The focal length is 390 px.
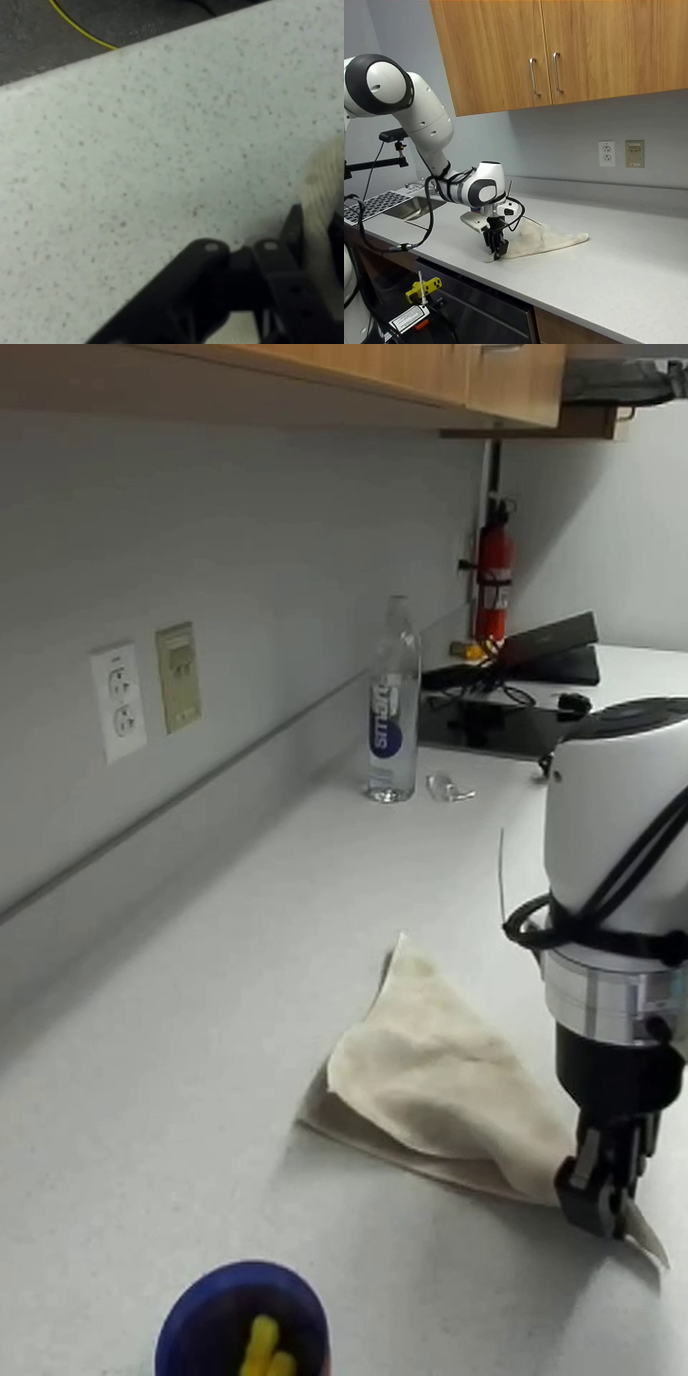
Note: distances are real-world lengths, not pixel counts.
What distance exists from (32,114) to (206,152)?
7.3cm

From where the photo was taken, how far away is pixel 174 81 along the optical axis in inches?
6.44

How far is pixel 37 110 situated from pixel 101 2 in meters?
0.96

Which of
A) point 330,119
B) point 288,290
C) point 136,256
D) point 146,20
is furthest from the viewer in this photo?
point 146,20

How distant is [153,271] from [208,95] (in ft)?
0.27

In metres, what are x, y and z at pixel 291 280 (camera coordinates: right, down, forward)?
(0.031, 0.028, 0.098)

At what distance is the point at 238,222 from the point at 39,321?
0.10 m

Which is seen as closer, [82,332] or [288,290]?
[288,290]

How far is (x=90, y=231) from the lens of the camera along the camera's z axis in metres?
0.18

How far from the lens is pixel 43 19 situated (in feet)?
3.53

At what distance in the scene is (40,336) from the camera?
0.628 feet

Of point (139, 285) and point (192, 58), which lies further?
point (139, 285)

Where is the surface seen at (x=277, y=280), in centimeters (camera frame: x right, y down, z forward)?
(2.8, 2.9, 10.0)

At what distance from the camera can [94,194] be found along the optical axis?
17.6 cm

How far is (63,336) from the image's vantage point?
0.19 meters

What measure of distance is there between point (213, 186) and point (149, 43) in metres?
0.06

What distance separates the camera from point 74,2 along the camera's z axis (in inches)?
41.45

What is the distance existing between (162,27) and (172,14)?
0.04 metres

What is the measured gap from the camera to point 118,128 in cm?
17.0

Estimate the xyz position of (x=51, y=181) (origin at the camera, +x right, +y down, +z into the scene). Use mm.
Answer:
(-50, 4, 178)

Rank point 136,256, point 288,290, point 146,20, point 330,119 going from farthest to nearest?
1. point 146,20
2. point 136,256
3. point 330,119
4. point 288,290

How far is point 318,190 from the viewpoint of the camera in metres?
0.15

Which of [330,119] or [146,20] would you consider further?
[146,20]
